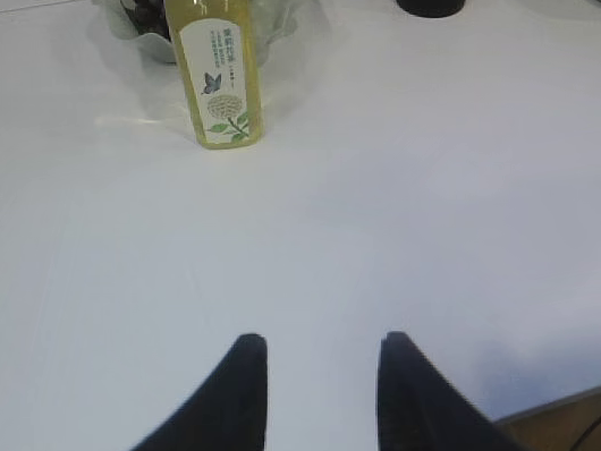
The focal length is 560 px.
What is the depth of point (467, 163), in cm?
48.1
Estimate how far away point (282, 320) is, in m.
0.392
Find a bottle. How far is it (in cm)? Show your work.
Position in the image: (205, 2)
Endpoints: (177, 62), (254, 53)
Size in pixels = sqrt((254 - 177)^2 + (62 - 53)^2) = 78 px
Real size: about 5.9 cm
Depth = focal length * real size / size in pixels = 560 * 5.9 / 78 = 42.4 cm
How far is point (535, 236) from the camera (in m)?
0.433
